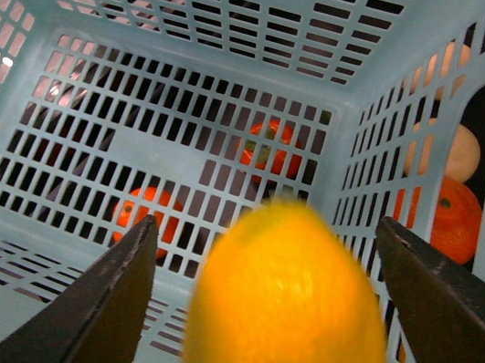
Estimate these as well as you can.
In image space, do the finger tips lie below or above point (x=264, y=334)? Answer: above
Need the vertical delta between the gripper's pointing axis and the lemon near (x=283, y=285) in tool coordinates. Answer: 0.010 m down
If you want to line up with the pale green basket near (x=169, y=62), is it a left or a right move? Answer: left
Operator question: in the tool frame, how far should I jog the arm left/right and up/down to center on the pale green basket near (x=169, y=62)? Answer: 0.072 m left, 0.036 m down
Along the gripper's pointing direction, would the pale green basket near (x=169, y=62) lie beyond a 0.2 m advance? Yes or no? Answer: yes
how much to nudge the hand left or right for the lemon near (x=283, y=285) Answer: 0.005 m right
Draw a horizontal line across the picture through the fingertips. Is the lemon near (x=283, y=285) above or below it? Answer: below
